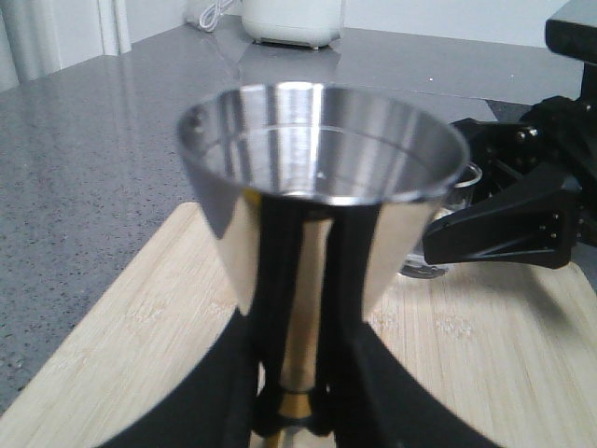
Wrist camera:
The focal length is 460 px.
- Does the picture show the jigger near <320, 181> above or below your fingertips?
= above
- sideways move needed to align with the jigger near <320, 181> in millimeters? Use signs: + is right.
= 5
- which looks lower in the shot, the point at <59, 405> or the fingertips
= the point at <59, 405>
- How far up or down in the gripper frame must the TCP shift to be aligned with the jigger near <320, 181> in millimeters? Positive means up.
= 44
